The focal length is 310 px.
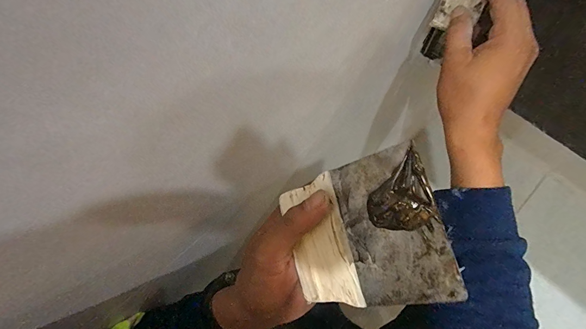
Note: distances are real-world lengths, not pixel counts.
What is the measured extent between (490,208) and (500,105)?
0.094m

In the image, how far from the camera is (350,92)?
0.361 m

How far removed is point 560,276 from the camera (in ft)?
2.962

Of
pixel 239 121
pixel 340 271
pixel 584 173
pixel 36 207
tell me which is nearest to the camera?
pixel 36 207

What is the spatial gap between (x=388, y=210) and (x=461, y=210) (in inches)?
6.26

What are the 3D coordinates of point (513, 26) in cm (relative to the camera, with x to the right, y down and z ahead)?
(18.8, -11.8, 26.0)

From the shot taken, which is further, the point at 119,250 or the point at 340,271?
the point at 119,250

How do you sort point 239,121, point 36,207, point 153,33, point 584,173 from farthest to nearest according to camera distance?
point 584,173, point 239,121, point 36,207, point 153,33

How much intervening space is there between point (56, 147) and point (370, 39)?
27.3 cm

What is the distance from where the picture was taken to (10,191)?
0.144 meters

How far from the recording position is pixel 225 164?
0.892 feet

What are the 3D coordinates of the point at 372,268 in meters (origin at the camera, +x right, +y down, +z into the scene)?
(0.050, 0.065, 0.190)

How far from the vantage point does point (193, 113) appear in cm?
19.6

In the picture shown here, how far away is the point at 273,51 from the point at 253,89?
3.1 centimetres

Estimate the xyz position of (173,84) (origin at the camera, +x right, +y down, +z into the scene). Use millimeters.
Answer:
(-66, -44, 169)

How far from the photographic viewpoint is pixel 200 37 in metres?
0.160

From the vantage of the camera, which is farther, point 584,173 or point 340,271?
point 584,173

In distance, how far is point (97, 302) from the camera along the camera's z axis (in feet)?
0.906

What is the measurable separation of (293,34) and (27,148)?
0.165m

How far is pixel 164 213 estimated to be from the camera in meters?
0.255

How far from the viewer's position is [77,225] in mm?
190

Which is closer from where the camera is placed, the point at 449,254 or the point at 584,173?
the point at 449,254

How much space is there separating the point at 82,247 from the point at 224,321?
0.130m
